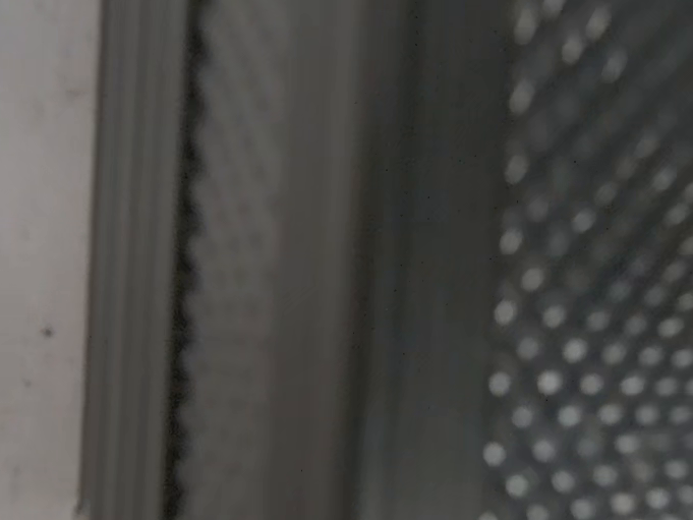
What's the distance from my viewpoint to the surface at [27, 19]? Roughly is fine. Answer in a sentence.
The surface at [27, 19] is at a depth of 0.08 m.
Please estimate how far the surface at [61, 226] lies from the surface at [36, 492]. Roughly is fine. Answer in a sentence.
The Euclidean distance from the surface at [61, 226] to the surface at [36, 492] measures 0.03 m.
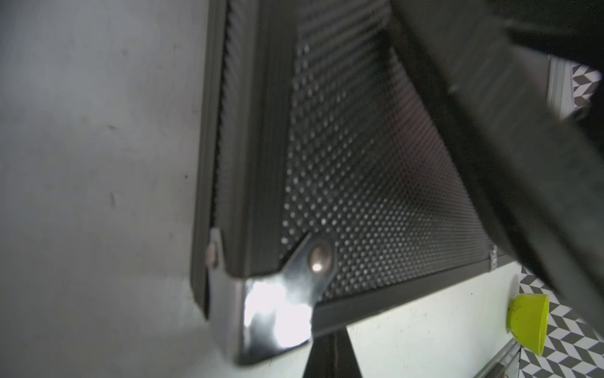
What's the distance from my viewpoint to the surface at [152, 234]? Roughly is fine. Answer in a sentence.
The surface at [152, 234] is at a depth of 0.08 m.
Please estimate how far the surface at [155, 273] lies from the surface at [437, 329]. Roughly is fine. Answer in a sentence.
The Euclidean distance from the surface at [155, 273] to the surface at [437, 329] measures 0.29 m.
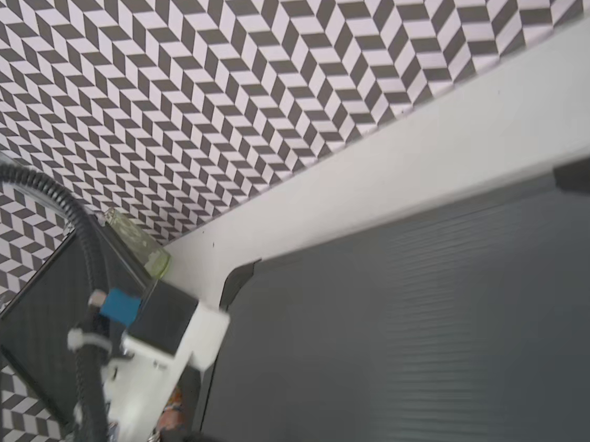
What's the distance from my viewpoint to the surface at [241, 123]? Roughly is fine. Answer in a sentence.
The surface at [241, 123] is at a depth of 0.54 m.
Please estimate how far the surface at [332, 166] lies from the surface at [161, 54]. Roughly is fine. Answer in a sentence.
The Euclidean distance from the surface at [332, 166] to the surface at [161, 54] measures 0.27 m.
